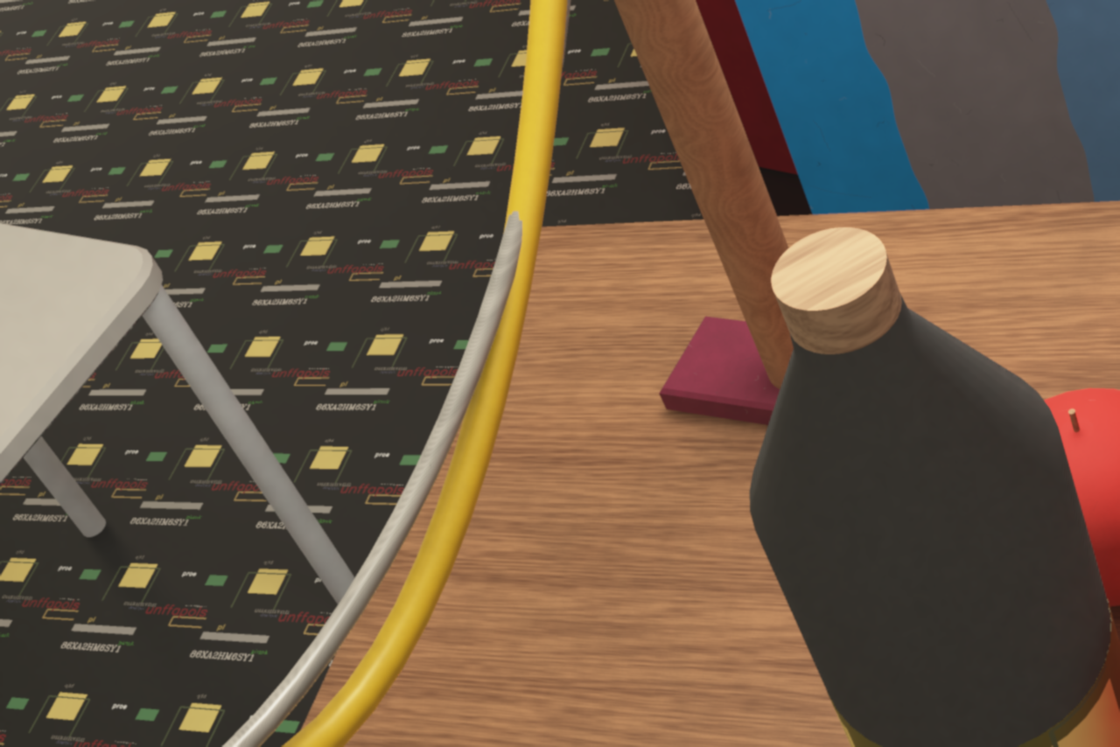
I'd like the distance from the camera to the bottle at (927, 524).
1. 1.1 meters
2. 0.5 meters
2. 0.5 meters
Is pixel (566, 86) nearer to the camera than pixel (19, 0), or the other way round?
1. pixel (19, 0)
2. pixel (566, 86)
2. pixel (566, 86)
Assess if pixel (780, 207) is at a larger distance from the camera than pixel (930, 513).
1. Yes
2. No
1. Yes
Please tell me whether pixel (1074, 457) or pixel (999, 295) is farther from the camera.
1. pixel (999, 295)
2. pixel (1074, 457)
1. pixel (999, 295)
From the camera, how far is pixel (563, 74)?
1. 2.6 meters
2. 4.8 meters
1. 2.6 meters
What distance separates pixel (563, 74) from pixel (780, 207)?
1. 0.7 meters
2. 0.4 meters
2. 0.4 meters
what's the real distance pixel (566, 86) to the bottle at (927, 524)
1. 4.5 meters
2. 2.0 meters
3. 3.0 meters
4. 1.4 meters
2. 2.0 meters
I need the actual distance from pixel (1074, 457) to pixel (19, 0), not the on-screen one.
1. 2.7 meters
2. 1.7 meters
1. 2.7 meters
